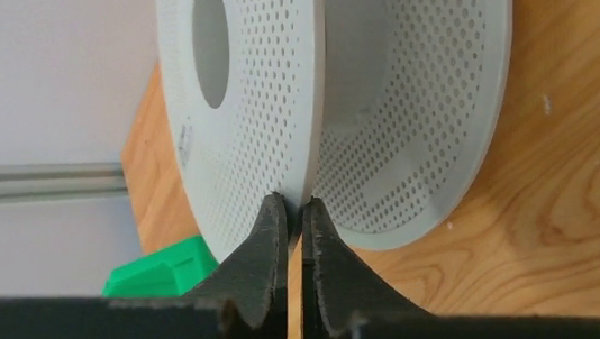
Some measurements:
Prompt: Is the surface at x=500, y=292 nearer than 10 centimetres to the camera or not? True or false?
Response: False

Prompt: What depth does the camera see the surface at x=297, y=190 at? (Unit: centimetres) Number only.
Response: 13.5

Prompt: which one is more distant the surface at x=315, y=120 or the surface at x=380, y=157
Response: surface at x=380, y=157

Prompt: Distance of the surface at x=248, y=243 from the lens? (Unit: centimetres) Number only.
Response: 10.5

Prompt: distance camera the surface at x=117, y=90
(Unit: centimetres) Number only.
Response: 49.9

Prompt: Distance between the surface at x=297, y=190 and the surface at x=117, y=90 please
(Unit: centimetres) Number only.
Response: 41.9

